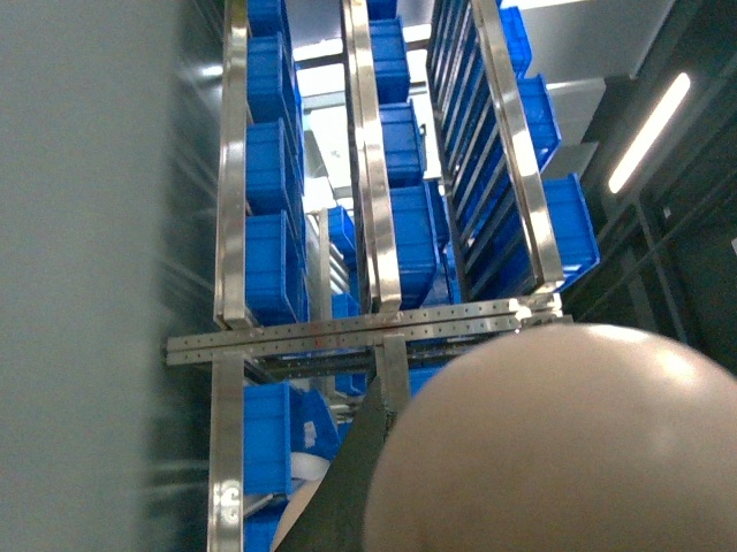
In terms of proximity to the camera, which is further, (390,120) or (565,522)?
(390,120)

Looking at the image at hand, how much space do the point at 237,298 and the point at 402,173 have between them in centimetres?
80.0

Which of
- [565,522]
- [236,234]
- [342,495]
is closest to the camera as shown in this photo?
[565,522]

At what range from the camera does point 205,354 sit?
5.714 feet

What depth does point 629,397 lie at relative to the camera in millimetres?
70

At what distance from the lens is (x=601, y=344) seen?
0.078 metres

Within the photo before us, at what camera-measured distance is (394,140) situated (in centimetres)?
189.6

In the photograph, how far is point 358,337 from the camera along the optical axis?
171.0 cm

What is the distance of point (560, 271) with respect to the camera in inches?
61.65

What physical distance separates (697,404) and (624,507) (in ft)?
0.066

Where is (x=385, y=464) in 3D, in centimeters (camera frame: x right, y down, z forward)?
(0.1, 3.2, 8.1)

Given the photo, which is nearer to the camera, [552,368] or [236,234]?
[552,368]

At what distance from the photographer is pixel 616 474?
6.4cm

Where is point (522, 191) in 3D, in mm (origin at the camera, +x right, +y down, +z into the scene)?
(518, -346, 1699)

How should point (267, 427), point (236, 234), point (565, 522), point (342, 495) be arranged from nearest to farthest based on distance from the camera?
point (565, 522)
point (342, 495)
point (267, 427)
point (236, 234)

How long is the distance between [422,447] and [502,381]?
17 mm

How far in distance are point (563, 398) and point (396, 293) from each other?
1.538 m

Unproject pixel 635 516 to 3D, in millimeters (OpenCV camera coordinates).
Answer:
(34, 31, 62)

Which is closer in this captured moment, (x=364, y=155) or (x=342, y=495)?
(x=342, y=495)

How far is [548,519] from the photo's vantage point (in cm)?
6.3

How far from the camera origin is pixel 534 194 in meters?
1.687

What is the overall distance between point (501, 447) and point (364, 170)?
5.924 ft
